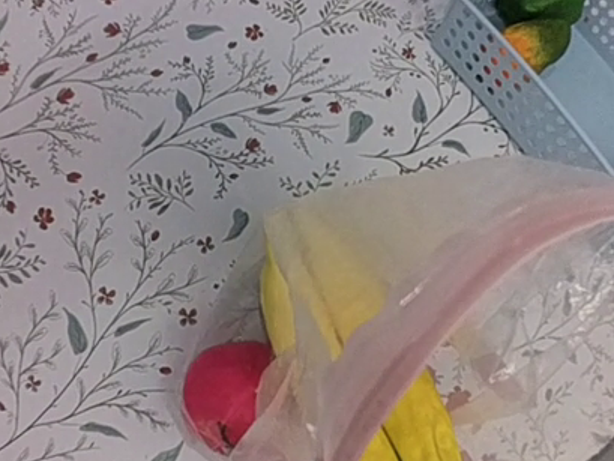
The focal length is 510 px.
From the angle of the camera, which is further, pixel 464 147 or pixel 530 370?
pixel 464 147

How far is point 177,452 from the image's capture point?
33.2cm

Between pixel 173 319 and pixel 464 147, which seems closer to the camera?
pixel 173 319

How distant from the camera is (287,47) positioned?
0.43 m

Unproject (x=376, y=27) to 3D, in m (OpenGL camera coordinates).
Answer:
(0.063, 0.189, -0.450)

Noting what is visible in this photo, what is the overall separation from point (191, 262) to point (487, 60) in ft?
0.96

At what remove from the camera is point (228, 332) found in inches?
14.19

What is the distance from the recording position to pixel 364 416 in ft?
0.27

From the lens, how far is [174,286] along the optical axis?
0.36 meters

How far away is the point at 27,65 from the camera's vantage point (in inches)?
15.17

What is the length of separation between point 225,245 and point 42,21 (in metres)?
0.27

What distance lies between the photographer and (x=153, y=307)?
35.6 cm

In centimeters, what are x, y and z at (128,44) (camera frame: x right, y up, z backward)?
(-15.5, 16.0, -40.5)

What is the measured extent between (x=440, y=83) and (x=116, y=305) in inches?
13.18

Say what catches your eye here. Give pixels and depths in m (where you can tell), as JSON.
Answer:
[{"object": "red-pink fruit", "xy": [224, 391], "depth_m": 0.285}, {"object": "pale pink zipper strip", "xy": [482, 265]}]

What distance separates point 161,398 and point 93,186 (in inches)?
6.54

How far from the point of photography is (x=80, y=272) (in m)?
0.35

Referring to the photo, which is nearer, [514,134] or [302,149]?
[302,149]
